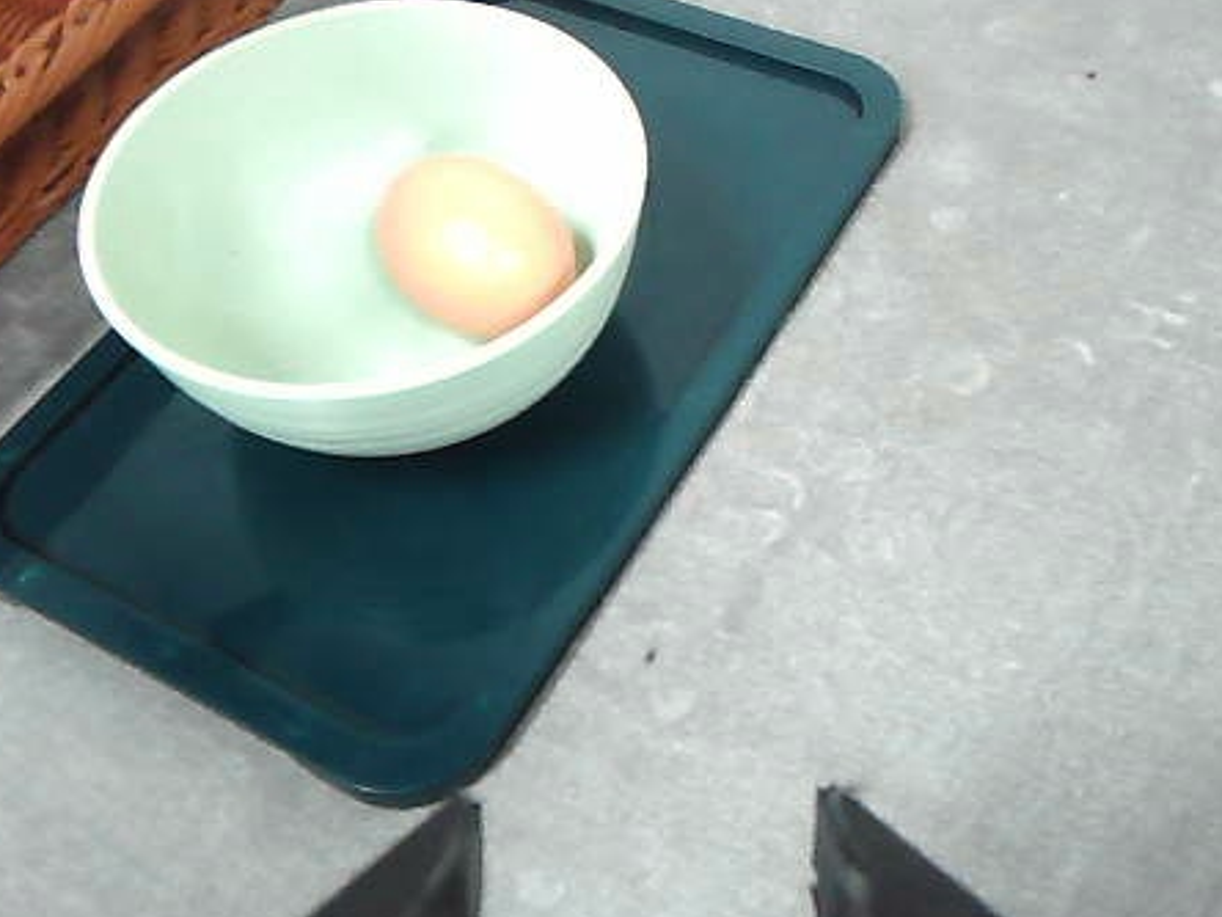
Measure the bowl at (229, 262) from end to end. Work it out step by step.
Real size ≈ 13.0 cm
Edge pixels: (81, 225), (637, 225)
Apparent size = 637 − 81 = 556 px
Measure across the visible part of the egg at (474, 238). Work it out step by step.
Real size ≈ 4.2 cm
Edge pixels: (412, 302), (528, 185)
Apparent size = √((528 − 412)² + (302 − 185)²) = 165 px
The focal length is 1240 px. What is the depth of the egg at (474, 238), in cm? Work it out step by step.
Depth = focal length × real size / apparent size = 1240 × 4.2 / 165 = 31.6 cm
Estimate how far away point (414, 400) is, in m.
0.271
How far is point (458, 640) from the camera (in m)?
0.296
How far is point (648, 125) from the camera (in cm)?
38.6
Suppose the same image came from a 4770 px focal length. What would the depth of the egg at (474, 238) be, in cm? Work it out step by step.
Depth = focal length × real size / apparent size = 4770 × 4.2 / 165 = 121.4 cm
